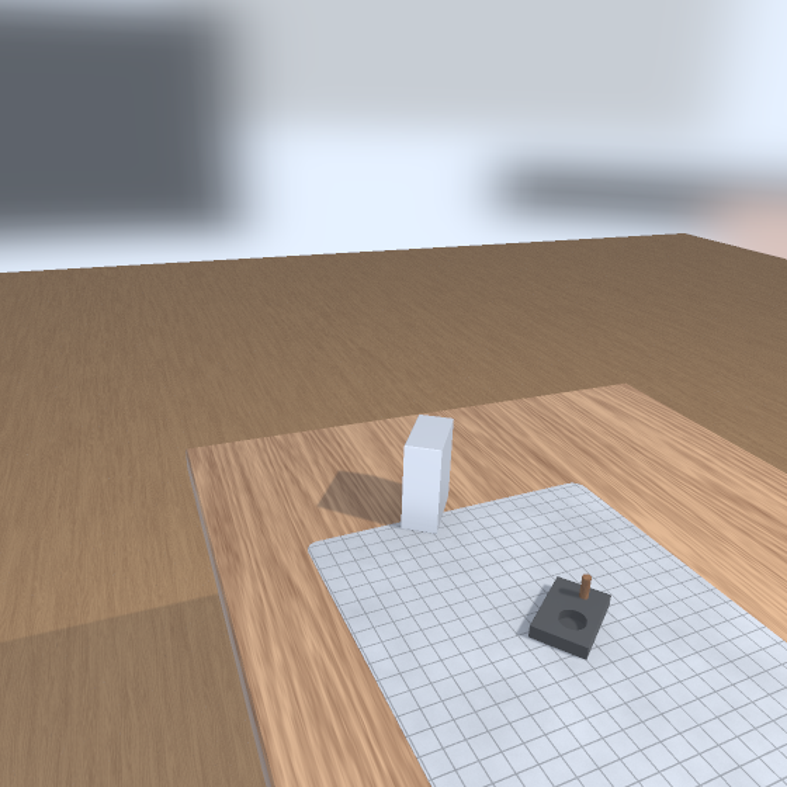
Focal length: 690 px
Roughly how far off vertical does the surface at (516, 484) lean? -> approx. 90 deg
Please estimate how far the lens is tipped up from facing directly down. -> approx. 66 deg
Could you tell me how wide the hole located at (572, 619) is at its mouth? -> approx. 0.023m
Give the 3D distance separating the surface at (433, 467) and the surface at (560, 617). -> approx. 0.170m
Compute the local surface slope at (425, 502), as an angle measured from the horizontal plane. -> approx. 90 deg
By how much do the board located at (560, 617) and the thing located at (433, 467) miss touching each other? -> approx. 0.123m
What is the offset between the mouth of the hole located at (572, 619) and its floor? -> approx. 0.008m
